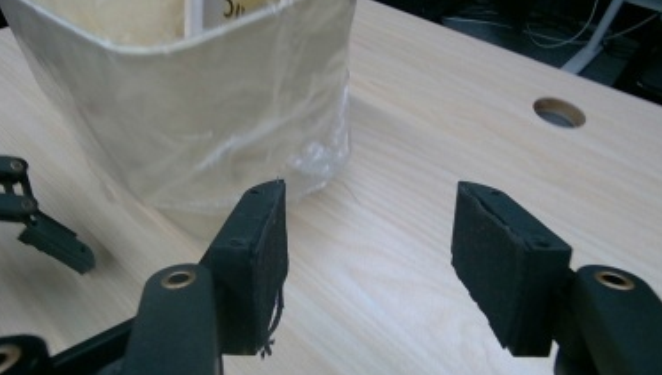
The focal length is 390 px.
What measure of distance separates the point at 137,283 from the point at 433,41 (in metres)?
0.405

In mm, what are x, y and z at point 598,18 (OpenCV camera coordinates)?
(1296, -815, 1824)

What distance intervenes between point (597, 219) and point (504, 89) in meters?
0.171

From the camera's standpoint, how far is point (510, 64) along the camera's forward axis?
43.2 cm

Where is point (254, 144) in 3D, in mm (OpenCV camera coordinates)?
(-42, -23, 212)

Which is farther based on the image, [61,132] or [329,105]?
[61,132]

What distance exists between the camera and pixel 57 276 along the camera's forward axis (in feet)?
0.795

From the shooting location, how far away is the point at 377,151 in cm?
32.7

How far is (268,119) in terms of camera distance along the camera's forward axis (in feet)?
0.679

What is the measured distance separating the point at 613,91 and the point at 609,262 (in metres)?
0.238

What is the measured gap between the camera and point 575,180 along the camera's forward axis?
0.312 meters

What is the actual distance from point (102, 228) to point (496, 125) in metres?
0.336

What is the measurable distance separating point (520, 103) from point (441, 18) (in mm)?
1670

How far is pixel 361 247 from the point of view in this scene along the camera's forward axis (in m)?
0.263

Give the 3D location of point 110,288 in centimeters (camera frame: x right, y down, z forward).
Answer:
(-13.5, 6.2, 23.8)

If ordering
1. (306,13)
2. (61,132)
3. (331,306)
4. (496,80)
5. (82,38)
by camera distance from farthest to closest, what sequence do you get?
(496,80) > (61,132) > (331,306) > (306,13) > (82,38)

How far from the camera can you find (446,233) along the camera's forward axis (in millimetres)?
273

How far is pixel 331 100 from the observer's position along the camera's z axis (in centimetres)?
25.1

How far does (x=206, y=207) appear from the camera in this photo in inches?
8.44

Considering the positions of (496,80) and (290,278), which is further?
(496,80)

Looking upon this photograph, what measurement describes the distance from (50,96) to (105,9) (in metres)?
0.083

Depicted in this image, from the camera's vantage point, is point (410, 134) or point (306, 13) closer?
point (306, 13)

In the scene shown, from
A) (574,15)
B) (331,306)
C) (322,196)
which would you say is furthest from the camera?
(574,15)
